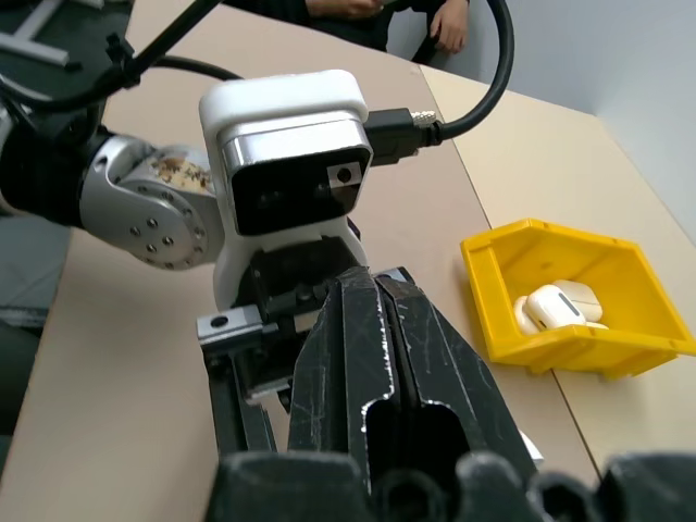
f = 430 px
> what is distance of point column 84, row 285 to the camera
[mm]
281
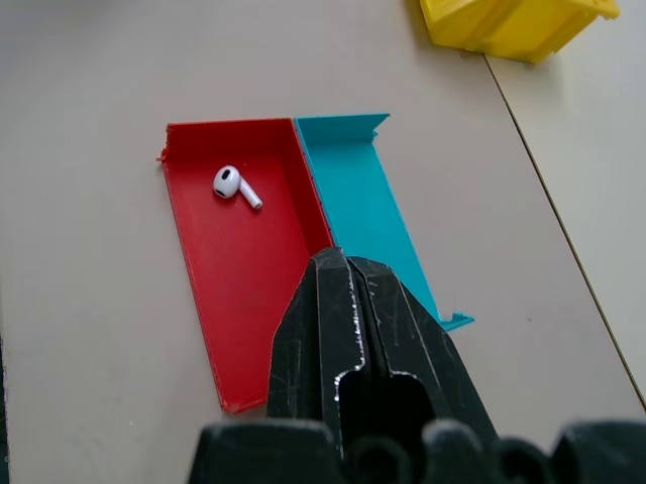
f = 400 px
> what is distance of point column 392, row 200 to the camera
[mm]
279
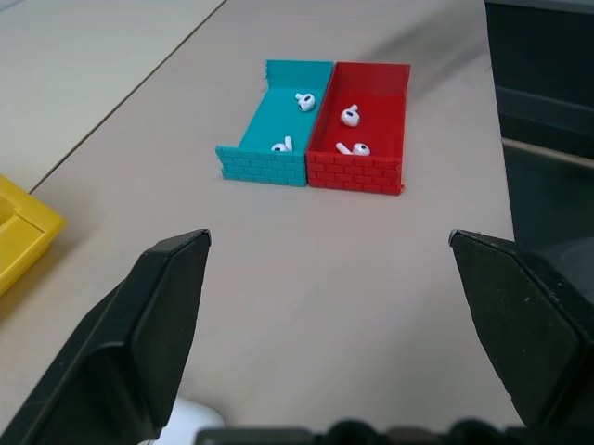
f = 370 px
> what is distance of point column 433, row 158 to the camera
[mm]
297
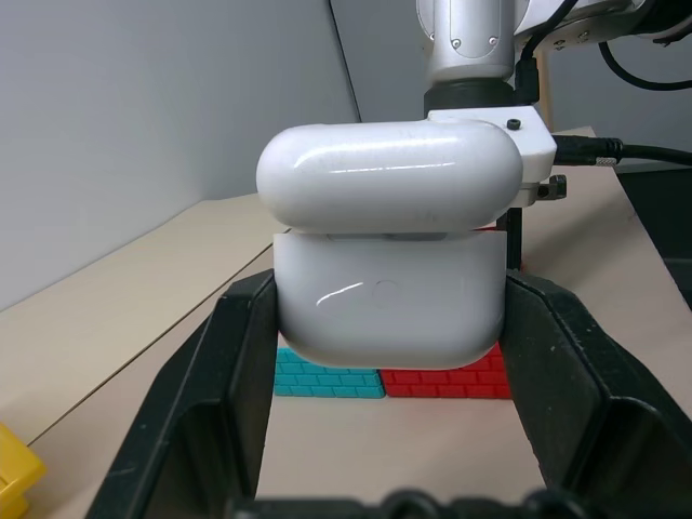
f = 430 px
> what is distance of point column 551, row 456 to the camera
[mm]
71
